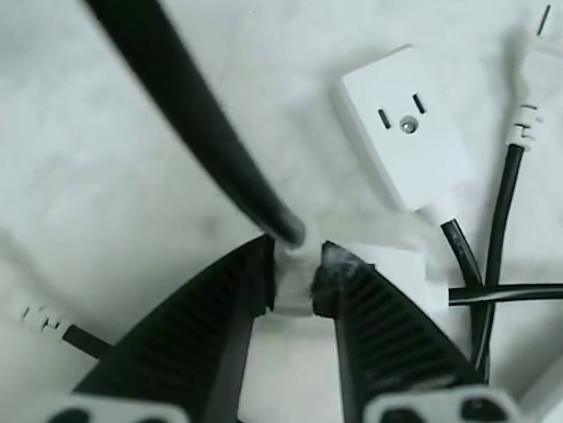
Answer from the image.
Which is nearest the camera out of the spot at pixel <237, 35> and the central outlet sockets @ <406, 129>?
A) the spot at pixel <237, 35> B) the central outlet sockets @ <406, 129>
B
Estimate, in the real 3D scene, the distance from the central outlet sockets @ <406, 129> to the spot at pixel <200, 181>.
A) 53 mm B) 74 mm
B
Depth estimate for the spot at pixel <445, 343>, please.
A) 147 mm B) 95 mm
B
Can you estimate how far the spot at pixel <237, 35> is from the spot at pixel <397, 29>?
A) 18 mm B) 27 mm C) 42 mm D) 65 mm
D
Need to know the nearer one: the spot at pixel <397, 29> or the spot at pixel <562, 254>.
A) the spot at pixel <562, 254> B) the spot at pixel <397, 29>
A
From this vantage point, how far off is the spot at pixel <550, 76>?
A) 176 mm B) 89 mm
A
